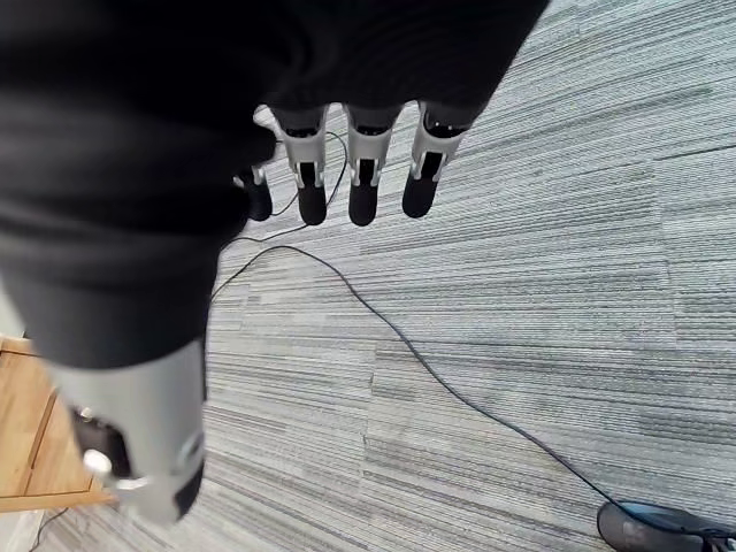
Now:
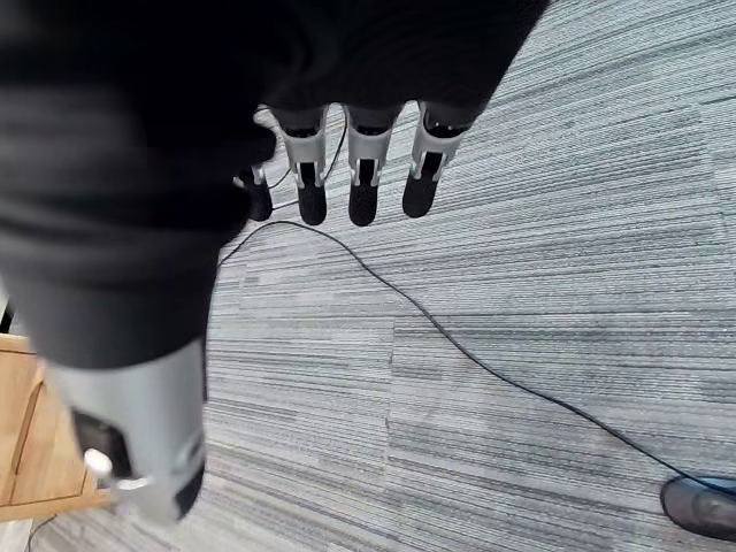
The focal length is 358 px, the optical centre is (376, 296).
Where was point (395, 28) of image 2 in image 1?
on the gripper
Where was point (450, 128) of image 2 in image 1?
on the gripper
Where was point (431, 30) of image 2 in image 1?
on the gripper
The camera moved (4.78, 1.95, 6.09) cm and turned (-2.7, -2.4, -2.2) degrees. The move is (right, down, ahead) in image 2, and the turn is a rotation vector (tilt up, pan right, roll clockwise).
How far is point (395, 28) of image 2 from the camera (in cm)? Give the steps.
In image 1: it moves with the camera, so can't triangulate
Depth ≈ 5.4 cm
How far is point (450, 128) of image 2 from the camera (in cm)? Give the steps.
In image 1: it moves with the camera, so can't triangulate
Depth ≈ 12.3 cm
